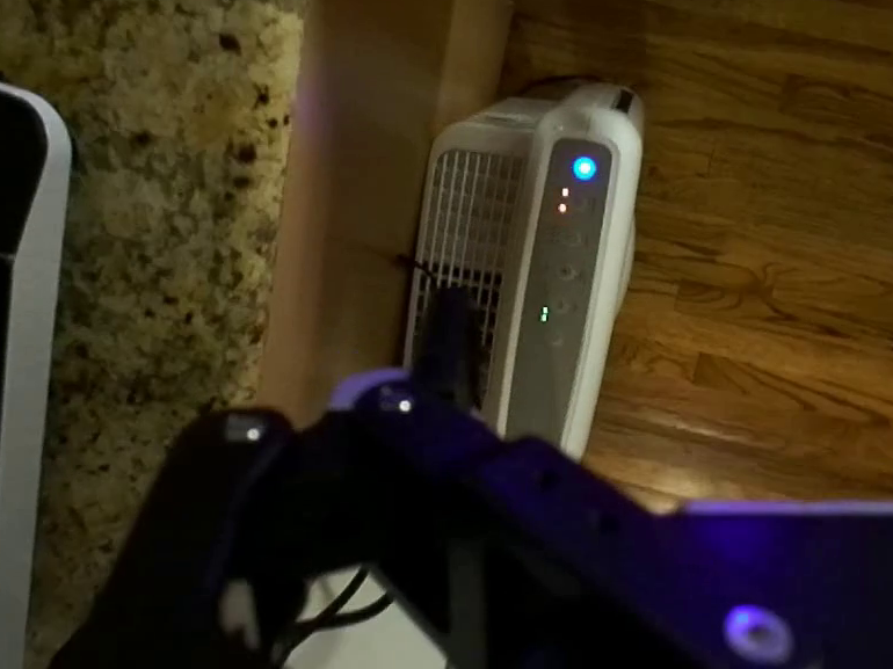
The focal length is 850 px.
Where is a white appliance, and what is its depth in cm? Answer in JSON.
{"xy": [525, 238], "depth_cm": 88.8}
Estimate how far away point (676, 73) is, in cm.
127.5
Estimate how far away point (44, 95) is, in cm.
41.0
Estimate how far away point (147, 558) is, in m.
0.087
